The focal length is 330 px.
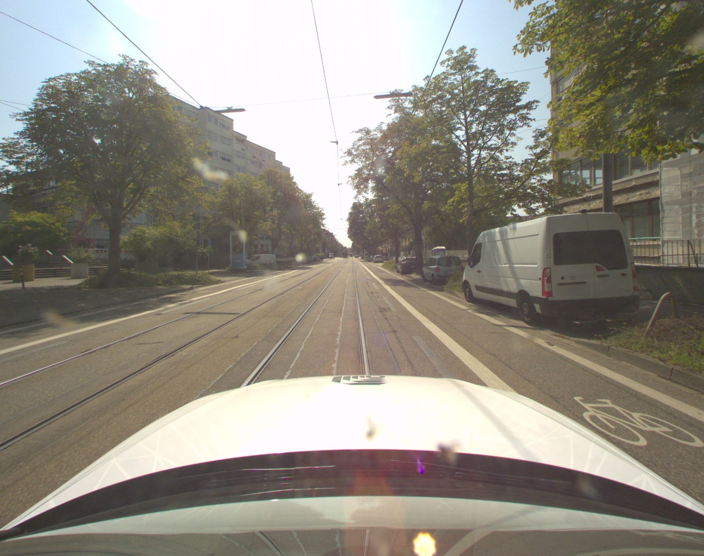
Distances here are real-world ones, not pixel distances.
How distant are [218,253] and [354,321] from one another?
34248 millimetres

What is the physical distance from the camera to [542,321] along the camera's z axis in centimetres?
789

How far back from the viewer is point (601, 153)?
7503 millimetres

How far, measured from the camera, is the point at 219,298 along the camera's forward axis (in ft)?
39.6

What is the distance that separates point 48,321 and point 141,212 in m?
10.3

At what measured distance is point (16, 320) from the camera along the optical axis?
845 centimetres

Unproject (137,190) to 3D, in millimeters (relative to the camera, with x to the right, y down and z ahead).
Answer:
(-10801, -4358, 16119)

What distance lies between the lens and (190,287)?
1676 centimetres

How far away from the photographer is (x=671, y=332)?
16.5 feet

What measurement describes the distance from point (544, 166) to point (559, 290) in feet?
25.2

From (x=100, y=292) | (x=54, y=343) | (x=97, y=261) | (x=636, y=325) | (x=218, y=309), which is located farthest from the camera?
(x=97, y=261)

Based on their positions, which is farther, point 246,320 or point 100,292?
point 100,292

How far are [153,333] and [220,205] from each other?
1153 inches

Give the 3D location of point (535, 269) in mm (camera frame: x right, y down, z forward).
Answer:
(4081, -199, 7195)

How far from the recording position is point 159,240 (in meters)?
27.4

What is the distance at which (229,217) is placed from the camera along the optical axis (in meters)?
31.9

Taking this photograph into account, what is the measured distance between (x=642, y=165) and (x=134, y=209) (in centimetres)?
2060

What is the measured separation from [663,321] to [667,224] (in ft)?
55.1

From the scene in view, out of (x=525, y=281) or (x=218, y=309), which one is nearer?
(x=525, y=281)

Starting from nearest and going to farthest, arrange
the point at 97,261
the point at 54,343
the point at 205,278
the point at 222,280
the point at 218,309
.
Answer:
the point at 54,343
the point at 218,309
the point at 205,278
the point at 222,280
the point at 97,261

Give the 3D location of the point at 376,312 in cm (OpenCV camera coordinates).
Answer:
(68, 91, 896)

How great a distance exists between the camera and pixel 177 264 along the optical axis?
107ft

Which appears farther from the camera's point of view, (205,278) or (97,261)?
(97,261)
